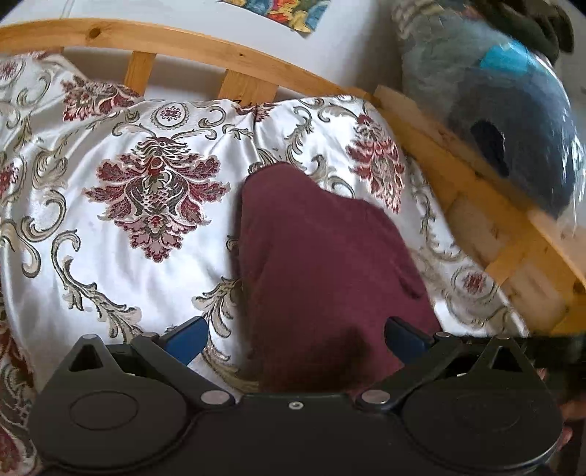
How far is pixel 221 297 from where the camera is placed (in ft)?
0.777

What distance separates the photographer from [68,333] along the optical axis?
14.3 cm

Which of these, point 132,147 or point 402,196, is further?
point 402,196

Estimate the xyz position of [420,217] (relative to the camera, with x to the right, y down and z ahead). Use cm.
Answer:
(23.4, -6.7, 47.5)

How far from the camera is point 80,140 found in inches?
9.34

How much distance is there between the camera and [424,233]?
1.486 feet

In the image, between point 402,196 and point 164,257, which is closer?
point 164,257

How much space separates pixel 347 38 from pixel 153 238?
647mm

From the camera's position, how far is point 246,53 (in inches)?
16.14

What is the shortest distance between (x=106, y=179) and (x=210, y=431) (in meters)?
0.299

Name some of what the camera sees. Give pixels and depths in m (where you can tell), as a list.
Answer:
- white satin bedspread [110, 256]: 0.206 m
- small maroon garment [322, 270]
- wooden bed rail [227, 55]: 0.398 m

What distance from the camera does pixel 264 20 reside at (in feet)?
1.377

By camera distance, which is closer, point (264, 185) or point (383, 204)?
point (264, 185)

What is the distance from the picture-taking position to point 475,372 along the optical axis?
0.062 meters

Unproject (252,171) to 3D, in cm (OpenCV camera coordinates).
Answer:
(-5.5, -10.7, 34.5)

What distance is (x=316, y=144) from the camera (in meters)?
0.424

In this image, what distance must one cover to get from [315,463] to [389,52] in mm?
858

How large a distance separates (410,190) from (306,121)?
24.1 centimetres
